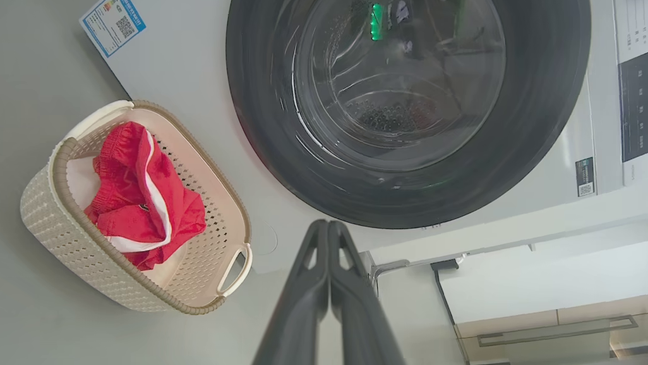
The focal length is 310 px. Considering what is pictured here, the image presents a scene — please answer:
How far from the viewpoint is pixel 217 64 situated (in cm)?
39.6

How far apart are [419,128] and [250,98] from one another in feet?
0.763

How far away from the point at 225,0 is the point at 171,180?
9.18 inches

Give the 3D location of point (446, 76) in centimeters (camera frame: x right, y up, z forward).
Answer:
(15.2, 13.2, 37.6)

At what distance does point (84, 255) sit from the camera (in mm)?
313

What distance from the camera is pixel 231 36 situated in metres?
0.373

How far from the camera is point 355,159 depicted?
451 millimetres

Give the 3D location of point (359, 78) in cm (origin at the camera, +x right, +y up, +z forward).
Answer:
(4.7, 13.9, 40.2)

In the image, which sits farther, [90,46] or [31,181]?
[90,46]

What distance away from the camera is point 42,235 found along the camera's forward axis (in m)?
0.312

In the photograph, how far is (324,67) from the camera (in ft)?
1.310

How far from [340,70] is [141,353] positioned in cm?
46.7

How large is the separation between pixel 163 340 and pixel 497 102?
1.838 ft

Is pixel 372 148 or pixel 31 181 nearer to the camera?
pixel 31 181

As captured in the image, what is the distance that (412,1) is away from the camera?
13.64 inches

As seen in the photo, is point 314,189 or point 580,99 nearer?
point 580,99

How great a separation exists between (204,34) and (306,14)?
0.430 ft

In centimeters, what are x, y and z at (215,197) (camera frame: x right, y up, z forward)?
(-16.3, -2.2, 45.9)

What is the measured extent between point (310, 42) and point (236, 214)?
0.268 m

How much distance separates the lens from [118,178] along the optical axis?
371 mm

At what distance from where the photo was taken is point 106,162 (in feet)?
1.211
